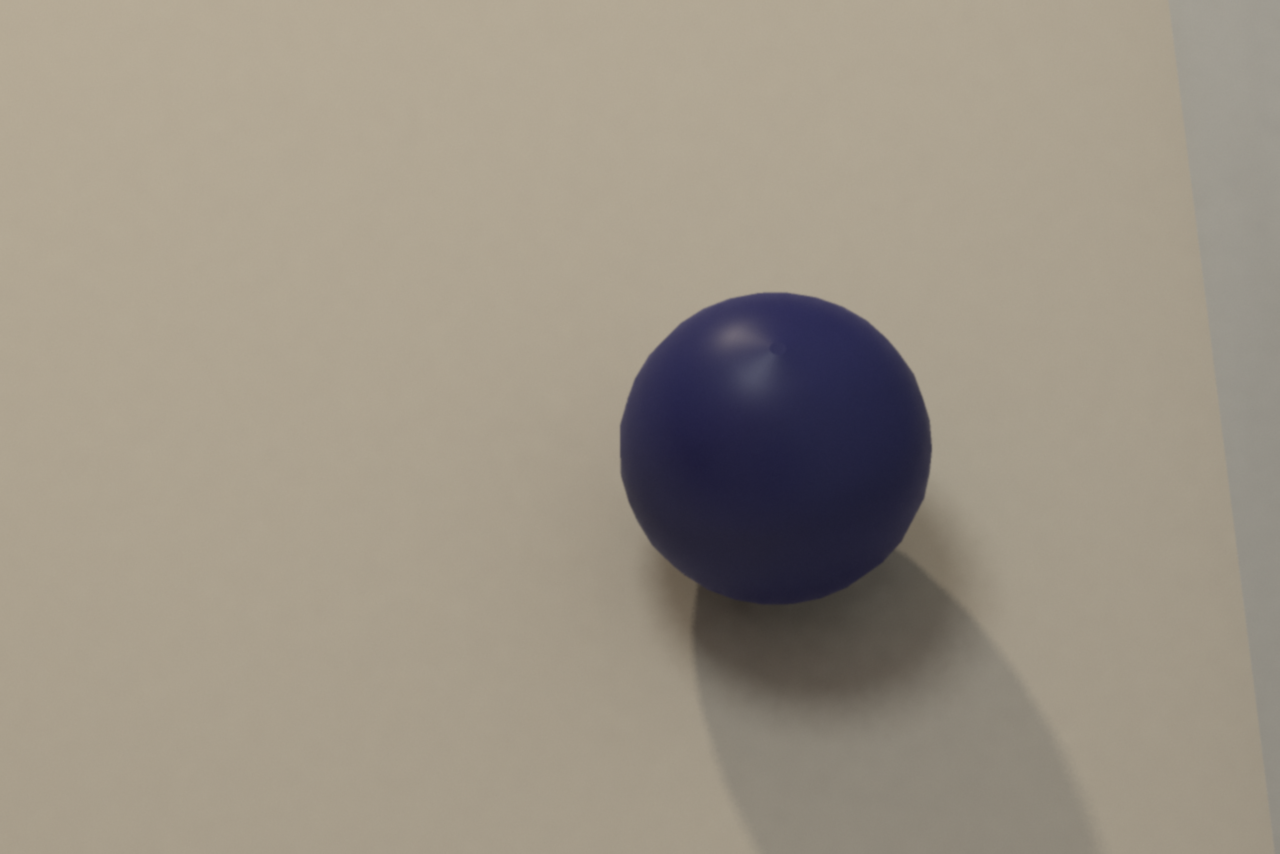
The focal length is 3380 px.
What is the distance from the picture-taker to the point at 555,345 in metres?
0.56

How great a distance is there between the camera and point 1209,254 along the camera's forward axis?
1.831ft

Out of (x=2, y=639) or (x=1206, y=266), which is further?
(x=1206, y=266)

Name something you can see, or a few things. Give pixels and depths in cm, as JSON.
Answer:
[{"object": "ball", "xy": [775, 448], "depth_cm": 49.0}]

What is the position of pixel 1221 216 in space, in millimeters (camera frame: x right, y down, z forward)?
(94, -34, 545)

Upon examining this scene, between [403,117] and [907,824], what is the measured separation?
0.544 ft

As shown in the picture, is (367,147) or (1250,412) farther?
(367,147)

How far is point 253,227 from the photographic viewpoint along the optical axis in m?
0.57

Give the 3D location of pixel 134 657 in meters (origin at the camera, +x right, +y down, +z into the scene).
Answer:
(-0.078, 0.036, 0.521)

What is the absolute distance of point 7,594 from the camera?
528 mm

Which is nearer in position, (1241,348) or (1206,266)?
(1241,348)

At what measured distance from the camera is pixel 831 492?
1.615 feet

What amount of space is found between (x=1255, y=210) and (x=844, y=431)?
0.245 feet

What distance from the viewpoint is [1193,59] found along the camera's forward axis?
1.888 feet

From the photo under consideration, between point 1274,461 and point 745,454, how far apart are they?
0.256 ft

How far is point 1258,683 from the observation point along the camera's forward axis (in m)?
0.51

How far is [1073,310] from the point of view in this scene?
56.1 cm

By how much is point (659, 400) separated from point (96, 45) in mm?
157
